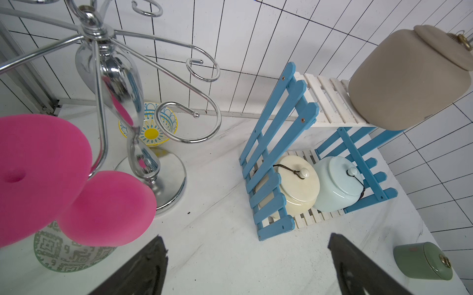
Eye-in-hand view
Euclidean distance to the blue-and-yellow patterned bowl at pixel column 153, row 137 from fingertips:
41cm.
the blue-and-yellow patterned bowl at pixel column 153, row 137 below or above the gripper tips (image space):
Above.
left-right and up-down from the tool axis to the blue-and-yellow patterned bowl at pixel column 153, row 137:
23cm left; 8cm down.
